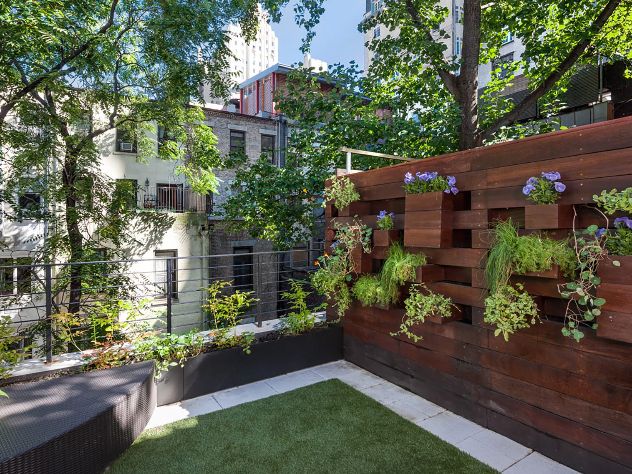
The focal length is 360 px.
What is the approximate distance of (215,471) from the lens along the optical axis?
2.18 meters

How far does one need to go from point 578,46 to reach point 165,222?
1040 centimetres

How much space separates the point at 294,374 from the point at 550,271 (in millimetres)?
2520

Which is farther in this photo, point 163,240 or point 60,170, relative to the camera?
point 163,240

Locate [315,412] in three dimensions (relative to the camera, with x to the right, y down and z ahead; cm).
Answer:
(-1, 138, 289)

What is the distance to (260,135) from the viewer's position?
14169 mm

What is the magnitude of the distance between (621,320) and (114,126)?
361 inches

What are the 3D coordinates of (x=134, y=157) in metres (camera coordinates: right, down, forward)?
(-5.99, -2.65, 11.84)

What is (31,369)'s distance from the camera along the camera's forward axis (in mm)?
2847

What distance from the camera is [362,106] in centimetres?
656

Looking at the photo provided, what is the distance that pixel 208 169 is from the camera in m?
9.67

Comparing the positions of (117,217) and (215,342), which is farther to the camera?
(117,217)

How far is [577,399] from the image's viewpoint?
215 cm

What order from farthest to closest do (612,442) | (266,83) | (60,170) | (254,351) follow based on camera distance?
(266,83)
(60,170)
(254,351)
(612,442)

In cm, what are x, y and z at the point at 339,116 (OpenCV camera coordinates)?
(41, -212, 624)

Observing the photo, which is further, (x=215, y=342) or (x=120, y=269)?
(x=120, y=269)

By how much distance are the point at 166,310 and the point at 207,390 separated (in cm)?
79

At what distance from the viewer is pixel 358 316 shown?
12.6ft

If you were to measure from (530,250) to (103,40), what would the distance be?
6516mm

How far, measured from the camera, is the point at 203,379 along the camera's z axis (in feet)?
10.4

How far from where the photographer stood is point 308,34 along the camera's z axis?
21.8 ft

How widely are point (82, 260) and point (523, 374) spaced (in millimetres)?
8121

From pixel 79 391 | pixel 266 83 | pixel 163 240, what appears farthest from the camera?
pixel 266 83
